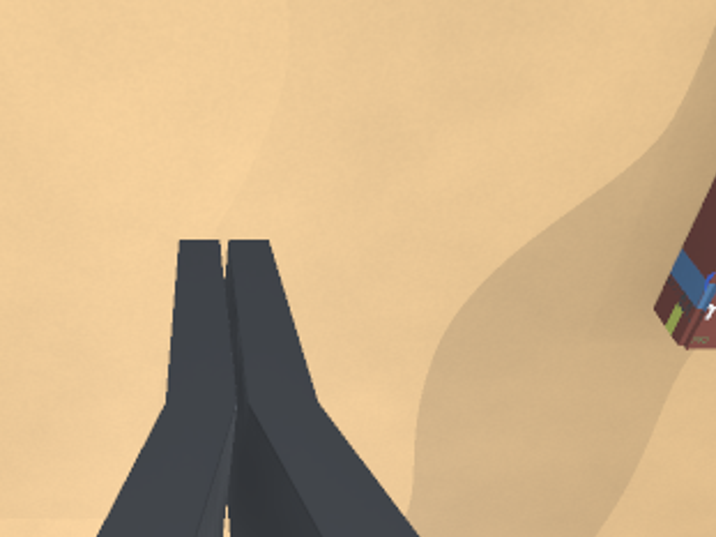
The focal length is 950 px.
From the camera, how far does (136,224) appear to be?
0.504 ft

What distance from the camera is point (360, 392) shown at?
193mm

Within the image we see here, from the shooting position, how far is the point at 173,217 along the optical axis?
15.4 cm

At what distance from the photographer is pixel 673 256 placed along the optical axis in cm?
18.5

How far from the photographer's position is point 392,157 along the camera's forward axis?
15.6 cm

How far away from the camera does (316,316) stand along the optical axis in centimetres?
17.7
